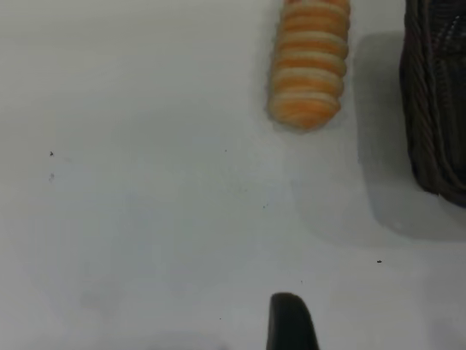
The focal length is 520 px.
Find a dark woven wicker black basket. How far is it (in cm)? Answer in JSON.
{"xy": [433, 70], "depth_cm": 39.7}
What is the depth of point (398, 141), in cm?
47.6
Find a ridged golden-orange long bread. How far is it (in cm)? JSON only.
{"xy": [309, 68], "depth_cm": 44.5}
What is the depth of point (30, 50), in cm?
48.8
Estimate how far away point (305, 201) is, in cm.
46.0
